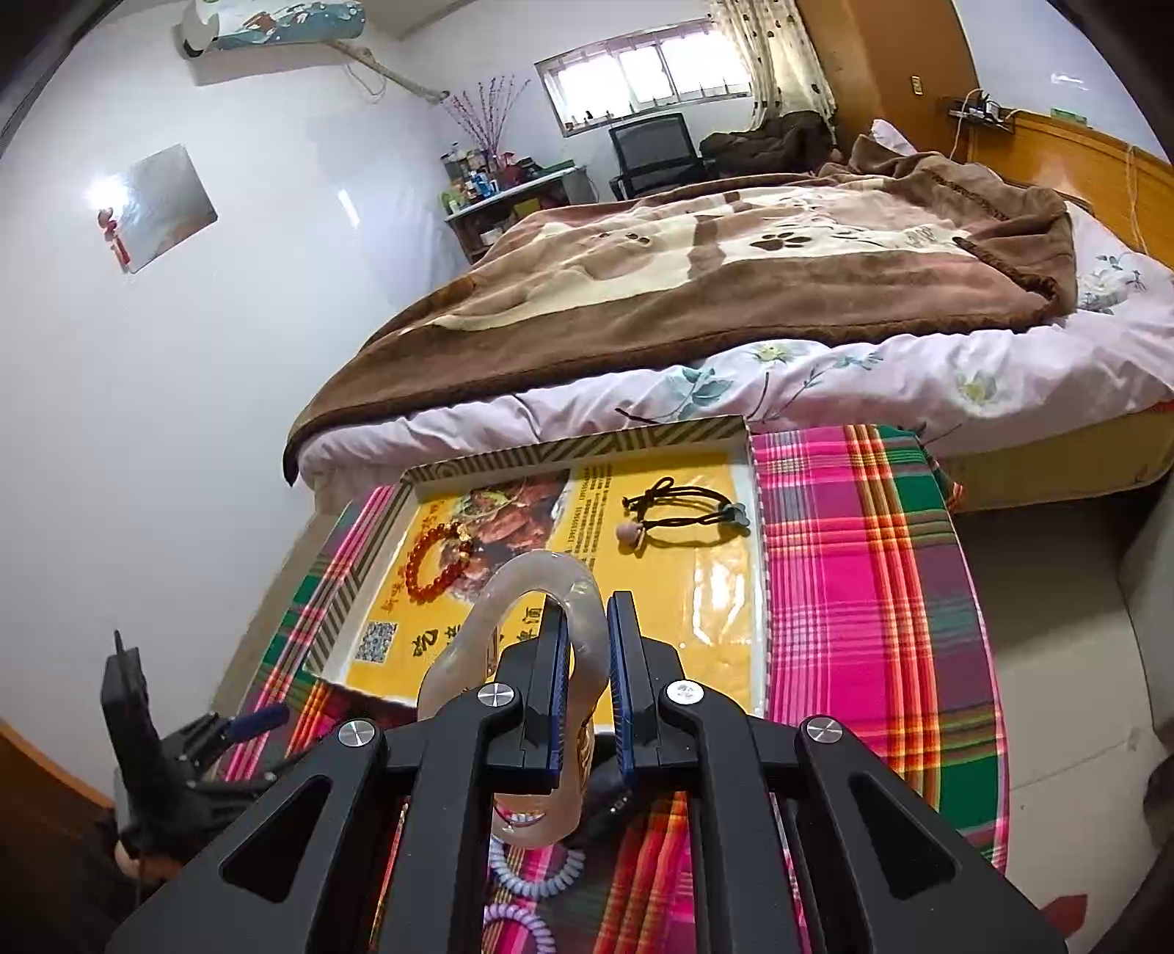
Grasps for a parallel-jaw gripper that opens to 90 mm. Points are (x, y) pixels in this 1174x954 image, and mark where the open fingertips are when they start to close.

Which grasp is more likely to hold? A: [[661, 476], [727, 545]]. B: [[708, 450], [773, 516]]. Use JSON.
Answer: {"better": "A", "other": "misses"}

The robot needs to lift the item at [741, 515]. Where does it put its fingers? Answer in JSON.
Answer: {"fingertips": [[692, 484], [694, 540]]}

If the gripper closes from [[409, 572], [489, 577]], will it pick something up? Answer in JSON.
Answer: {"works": false, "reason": "slips"}

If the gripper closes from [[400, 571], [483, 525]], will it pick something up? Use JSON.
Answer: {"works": true}

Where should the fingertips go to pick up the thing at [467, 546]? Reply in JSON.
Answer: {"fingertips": [[401, 600], [478, 529]]}

